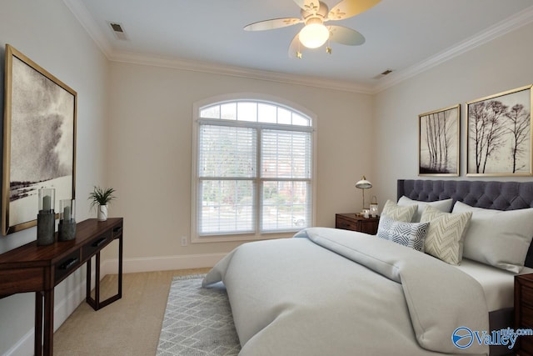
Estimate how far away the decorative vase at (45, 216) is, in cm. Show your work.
Edge pixels: (46, 187), (45, 245)
Actual span: about 36.1 cm
Span in the image = sqrt((46 - 45)^2 + (245 - 187)^2) = 58 px
Focal length: about 270 px
Depth = focal length * actual span / span in the image = 270 * 36.1 / 58 = 168.1 cm
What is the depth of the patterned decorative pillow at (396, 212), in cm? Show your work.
Edge pixels: (383, 209), (414, 215)
Actual span: about 34.7 cm
Span in the image = sqrt((414 - 383)^2 + (215 - 209)^2) = 32 px
Depth = focal length * actual span / span in the image = 270 * 34.7 / 32 = 292.8 cm
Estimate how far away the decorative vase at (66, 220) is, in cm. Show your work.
Edge pixels: (67, 199), (67, 240)
Actual span: about 28.6 cm
Span in the image = 240 - 199 = 41 px
Depth = focal length * actual span / span in the image = 270 * 28.6 / 41 = 188.3 cm
